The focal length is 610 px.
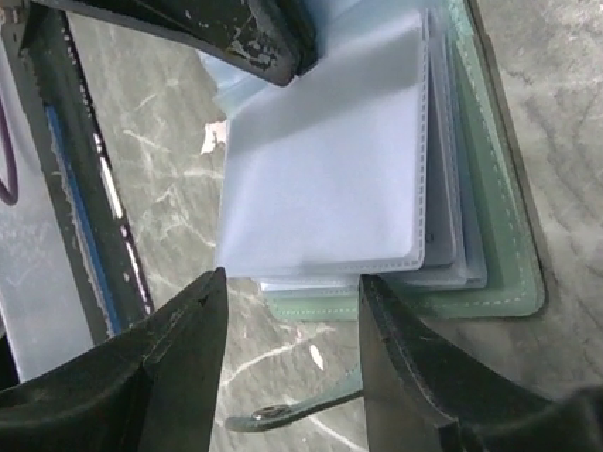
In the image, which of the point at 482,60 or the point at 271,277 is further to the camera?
the point at 271,277

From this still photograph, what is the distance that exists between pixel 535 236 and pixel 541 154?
17mm

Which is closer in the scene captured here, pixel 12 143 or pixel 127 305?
pixel 127 305

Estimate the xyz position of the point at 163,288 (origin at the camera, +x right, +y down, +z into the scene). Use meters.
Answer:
(-0.067, 0.030, 0.301)

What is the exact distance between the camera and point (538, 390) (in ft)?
0.430

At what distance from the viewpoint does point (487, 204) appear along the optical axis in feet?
0.415

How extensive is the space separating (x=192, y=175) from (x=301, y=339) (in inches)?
3.26

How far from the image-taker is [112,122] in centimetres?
30.9

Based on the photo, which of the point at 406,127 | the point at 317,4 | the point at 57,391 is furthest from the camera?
the point at 317,4

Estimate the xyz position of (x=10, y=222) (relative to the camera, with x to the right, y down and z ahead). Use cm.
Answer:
(-27.7, -0.4, 58.6)

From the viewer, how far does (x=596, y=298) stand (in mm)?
115

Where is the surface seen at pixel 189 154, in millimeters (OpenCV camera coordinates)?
(-44, -29, 245)

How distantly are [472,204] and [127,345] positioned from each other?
0.074m

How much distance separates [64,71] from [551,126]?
31.0cm

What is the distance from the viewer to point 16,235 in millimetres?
570

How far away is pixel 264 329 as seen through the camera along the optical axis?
22.5cm

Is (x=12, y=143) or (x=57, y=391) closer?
(x=57, y=391)

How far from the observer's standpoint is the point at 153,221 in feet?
0.955

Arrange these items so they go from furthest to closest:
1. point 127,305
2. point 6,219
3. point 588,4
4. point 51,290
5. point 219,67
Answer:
point 6,219 > point 51,290 > point 127,305 > point 219,67 > point 588,4

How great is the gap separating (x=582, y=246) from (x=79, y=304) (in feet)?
1.234

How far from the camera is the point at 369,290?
12.8 centimetres

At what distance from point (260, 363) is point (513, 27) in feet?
0.520

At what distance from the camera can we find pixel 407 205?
12.8 cm
